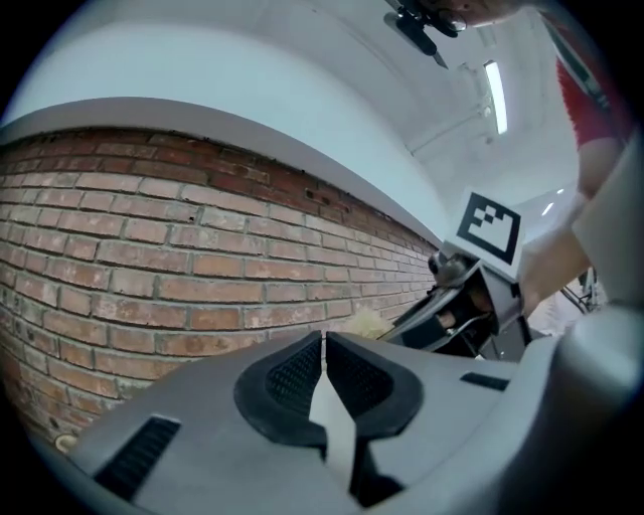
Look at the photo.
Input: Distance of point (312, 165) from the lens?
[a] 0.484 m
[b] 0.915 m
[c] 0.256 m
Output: a
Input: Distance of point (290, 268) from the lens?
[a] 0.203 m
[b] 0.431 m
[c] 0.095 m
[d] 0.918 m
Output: b
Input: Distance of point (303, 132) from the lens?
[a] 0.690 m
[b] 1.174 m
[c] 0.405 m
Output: c
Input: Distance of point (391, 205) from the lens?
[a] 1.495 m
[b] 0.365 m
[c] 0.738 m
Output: c
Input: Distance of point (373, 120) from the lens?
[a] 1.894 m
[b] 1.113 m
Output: b
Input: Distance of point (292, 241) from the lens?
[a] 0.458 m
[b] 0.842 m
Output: a
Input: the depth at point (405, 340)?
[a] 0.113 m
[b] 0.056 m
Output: a
